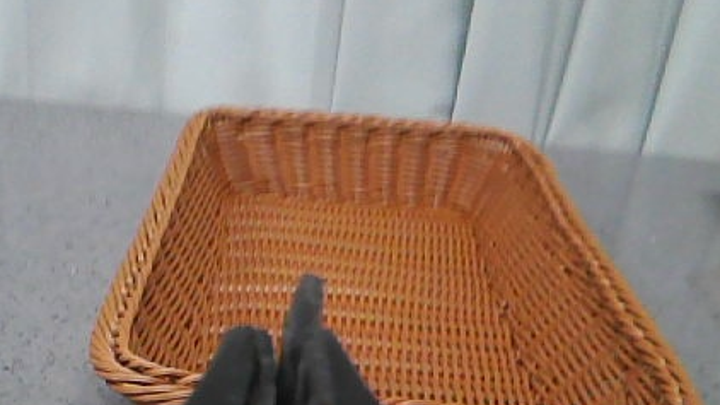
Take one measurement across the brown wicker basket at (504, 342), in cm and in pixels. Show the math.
Real size ≈ 24.8 cm
Edges: (135, 238), (668, 347)
Size in pixels = sqrt((668 - 135)^2 + (347 - 238)^2) = 544 px
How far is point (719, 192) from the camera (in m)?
0.727
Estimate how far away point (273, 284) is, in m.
0.490
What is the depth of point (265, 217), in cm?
57.3
